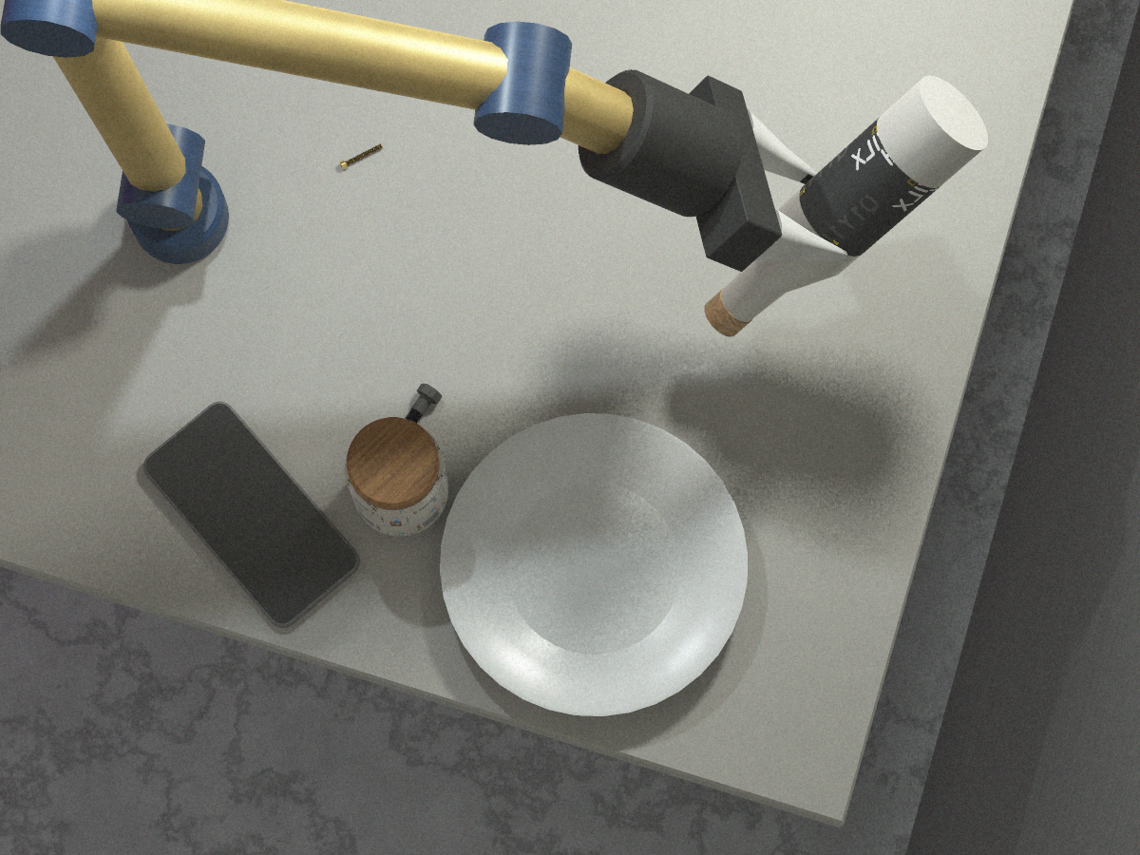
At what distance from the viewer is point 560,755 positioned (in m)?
2.547

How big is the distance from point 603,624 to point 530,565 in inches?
2.59

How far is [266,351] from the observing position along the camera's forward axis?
1771 mm

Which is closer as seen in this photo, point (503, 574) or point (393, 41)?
point (393, 41)

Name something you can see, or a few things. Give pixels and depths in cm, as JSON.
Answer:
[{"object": "jar", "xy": [396, 476], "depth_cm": 165.2}, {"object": "phone", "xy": [252, 514], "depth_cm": 173.4}]

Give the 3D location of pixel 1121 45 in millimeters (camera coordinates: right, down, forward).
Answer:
(611, -424, 2737)

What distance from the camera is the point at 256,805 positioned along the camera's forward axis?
2534 millimetres

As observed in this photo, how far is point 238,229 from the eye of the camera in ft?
5.881

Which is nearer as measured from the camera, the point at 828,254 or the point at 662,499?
the point at 828,254

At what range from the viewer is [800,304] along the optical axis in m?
1.780

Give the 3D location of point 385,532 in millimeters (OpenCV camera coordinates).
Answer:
(-129, 73, 1727)

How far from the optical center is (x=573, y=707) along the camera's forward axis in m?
1.687

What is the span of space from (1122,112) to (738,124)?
1.142m

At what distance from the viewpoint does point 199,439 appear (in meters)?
1.747

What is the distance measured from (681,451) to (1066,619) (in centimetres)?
38.9

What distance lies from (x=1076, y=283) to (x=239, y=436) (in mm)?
1102

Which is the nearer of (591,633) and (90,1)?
(90,1)

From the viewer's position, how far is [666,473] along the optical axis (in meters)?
1.736
